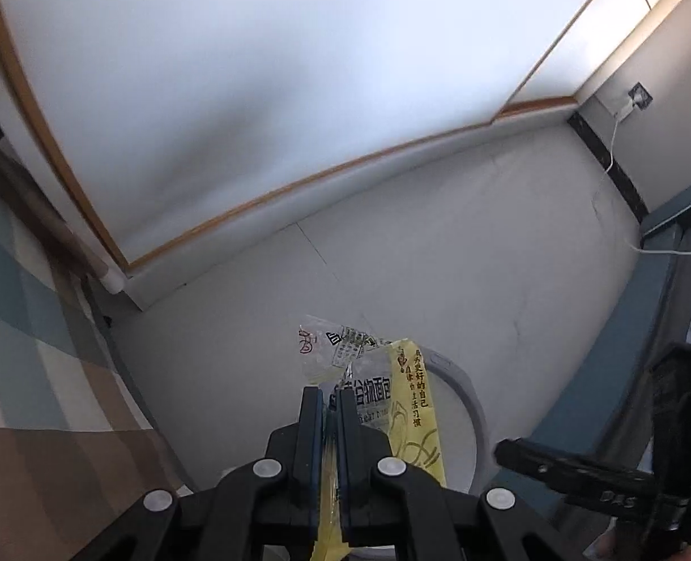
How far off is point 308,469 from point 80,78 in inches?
10.25

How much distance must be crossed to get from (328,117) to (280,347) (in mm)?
337

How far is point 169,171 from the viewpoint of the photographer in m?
0.304

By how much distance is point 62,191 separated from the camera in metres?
0.214

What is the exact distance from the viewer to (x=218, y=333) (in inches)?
19.79

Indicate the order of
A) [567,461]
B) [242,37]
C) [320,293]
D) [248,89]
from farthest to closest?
1. [320,293]
2. [248,89]
3. [242,37]
4. [567,461]

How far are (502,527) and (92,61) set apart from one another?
0.293 meters

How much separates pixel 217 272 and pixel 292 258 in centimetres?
12.7

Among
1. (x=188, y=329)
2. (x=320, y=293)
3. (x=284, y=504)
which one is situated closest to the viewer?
(x=284, y=504)

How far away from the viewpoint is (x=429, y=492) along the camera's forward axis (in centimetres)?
6.4

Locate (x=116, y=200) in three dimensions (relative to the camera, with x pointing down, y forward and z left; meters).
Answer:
(-0.084, 0.280, 0.219)

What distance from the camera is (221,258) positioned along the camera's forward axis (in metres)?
0.531

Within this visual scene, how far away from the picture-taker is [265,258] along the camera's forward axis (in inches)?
22.29

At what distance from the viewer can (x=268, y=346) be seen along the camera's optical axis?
0.515 metres

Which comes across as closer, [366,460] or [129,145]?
[366,460]

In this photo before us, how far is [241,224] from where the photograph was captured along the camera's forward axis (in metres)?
0.475

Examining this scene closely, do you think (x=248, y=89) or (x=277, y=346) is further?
(x=277, y=346)

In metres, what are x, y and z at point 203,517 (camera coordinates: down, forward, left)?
(0.049, 0.055, 0.029)

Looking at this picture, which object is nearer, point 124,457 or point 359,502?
point 359,502

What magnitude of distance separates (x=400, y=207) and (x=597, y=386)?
50.4 centimetres

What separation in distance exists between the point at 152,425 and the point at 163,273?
223 mm

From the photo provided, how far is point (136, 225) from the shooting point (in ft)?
1.093

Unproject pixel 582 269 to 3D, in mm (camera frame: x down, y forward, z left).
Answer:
(-46, 784, -639)
